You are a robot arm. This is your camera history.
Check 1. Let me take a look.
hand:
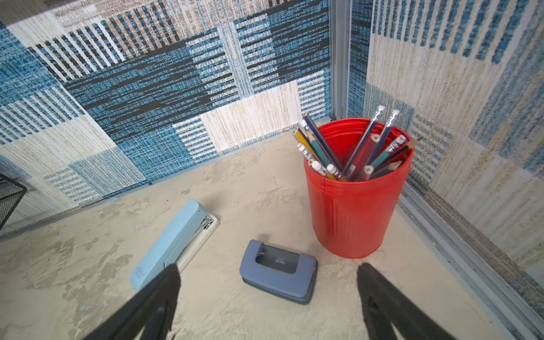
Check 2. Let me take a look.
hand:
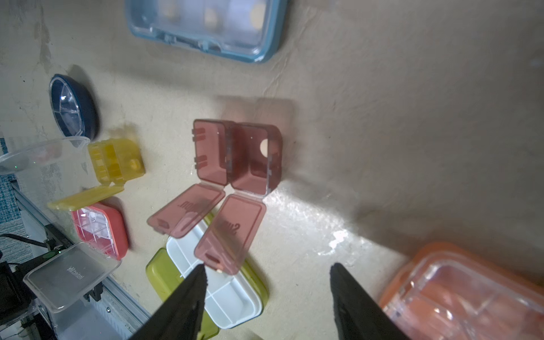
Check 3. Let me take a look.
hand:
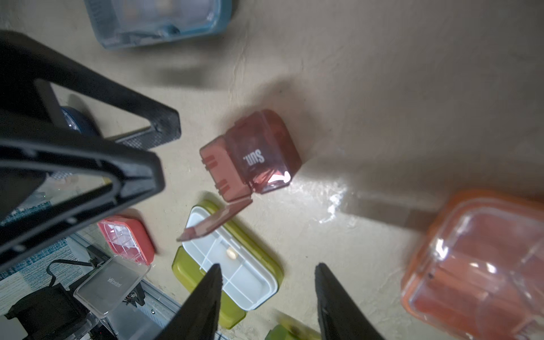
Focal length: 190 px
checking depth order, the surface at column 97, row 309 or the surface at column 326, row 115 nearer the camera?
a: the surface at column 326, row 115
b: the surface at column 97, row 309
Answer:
a
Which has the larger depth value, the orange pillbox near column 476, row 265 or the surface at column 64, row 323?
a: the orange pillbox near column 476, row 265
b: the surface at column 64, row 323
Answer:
b
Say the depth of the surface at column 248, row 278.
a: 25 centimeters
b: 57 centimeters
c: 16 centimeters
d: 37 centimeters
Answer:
c
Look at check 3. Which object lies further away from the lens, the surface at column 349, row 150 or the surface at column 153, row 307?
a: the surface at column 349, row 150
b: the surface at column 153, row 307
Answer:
b
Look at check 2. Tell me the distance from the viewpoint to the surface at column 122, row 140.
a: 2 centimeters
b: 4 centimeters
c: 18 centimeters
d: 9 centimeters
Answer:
c
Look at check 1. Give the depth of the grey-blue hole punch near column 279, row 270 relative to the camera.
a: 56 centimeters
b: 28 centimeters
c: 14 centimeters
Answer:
b
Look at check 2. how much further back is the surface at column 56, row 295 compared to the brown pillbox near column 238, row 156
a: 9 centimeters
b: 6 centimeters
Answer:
a
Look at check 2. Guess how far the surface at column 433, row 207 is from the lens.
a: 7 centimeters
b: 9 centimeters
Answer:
b
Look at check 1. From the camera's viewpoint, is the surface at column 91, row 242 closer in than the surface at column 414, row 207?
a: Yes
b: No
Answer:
b
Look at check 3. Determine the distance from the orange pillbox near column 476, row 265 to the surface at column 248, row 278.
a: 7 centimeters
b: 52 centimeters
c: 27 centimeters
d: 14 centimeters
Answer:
d
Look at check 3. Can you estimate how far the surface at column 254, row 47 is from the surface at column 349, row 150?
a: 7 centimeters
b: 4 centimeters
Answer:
a
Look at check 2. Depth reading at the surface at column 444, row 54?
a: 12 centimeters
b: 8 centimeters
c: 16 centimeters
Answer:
b
